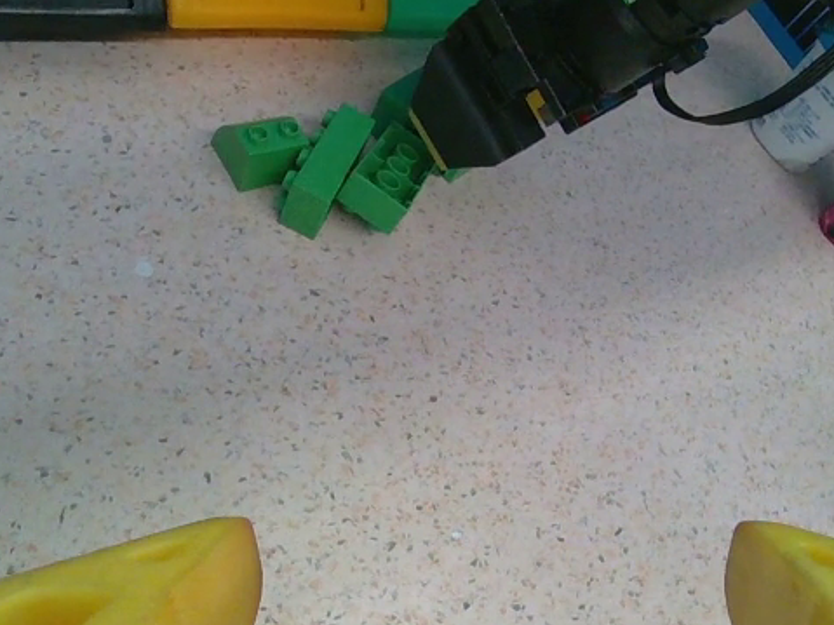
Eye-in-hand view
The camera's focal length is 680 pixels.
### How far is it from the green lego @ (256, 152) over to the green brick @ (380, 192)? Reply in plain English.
The green brick @ (380, 192) lies at a distance from the green lego @ (256, 152) of about 58 mm.

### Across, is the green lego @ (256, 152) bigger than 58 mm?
no

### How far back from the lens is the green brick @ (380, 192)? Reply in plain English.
The camera is separated from the green brick @ (380, 192) by 322 mm.

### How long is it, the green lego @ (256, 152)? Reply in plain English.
The estimated length of the green lego @ (256, 152) is 43 mm.

